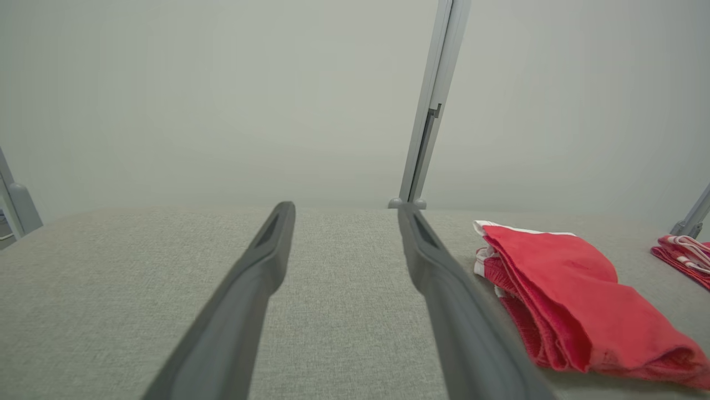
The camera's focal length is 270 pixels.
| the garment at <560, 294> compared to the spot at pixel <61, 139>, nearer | The garment at <560, 294> |
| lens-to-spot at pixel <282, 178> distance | 709 millimetres |
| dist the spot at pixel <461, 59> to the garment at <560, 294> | 573 millimetres |
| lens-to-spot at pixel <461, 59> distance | 630 millimetres |
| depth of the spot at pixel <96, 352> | 194 millimetres |
